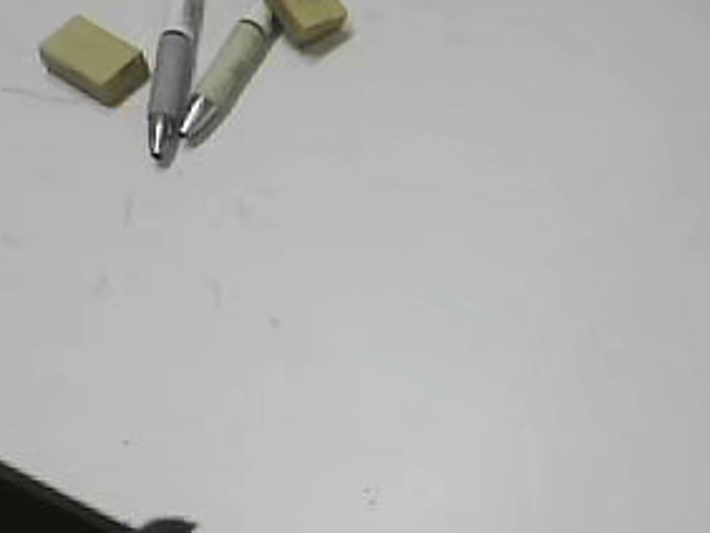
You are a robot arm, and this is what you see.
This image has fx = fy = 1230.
Is the distance from the camera to point (167, 385) greater than the distance to point (462, 3)?
No
Find any pens. Give the pixel, then the depth in centimetres.
(187, 13), 48.0 cm
